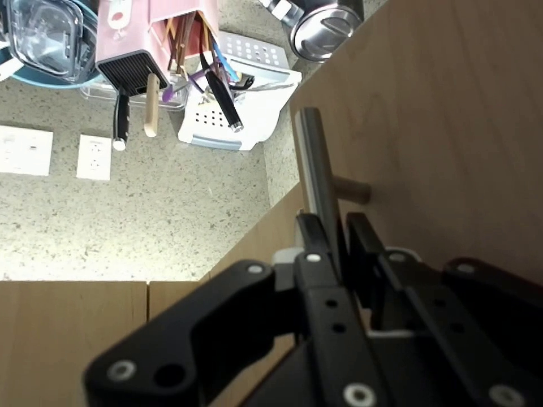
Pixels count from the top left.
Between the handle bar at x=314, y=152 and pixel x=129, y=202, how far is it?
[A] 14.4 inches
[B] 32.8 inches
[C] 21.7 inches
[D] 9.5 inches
B
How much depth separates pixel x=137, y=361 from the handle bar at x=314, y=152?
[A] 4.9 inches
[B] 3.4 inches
B
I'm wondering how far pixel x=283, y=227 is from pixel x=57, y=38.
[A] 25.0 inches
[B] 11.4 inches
A
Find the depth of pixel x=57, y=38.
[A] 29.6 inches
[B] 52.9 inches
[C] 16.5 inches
A
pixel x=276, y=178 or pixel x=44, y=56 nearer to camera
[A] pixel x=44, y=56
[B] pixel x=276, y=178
A
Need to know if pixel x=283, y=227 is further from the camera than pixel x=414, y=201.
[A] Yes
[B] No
A
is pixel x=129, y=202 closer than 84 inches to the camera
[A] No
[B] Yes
B
